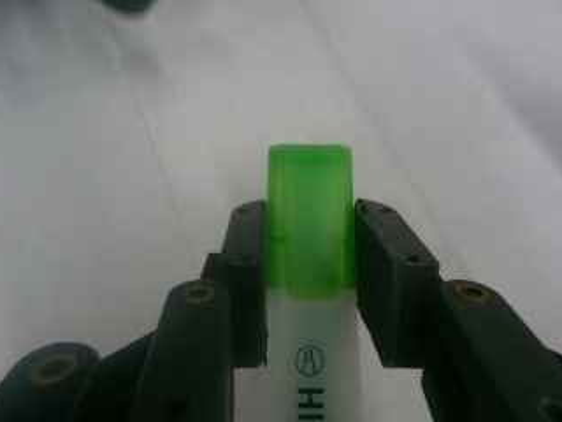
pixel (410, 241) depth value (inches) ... 3.1
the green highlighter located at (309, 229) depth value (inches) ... 3.4
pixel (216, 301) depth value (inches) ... 2.6
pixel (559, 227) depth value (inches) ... 5.8
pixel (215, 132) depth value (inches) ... 6.5
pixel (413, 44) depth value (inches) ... 7.1
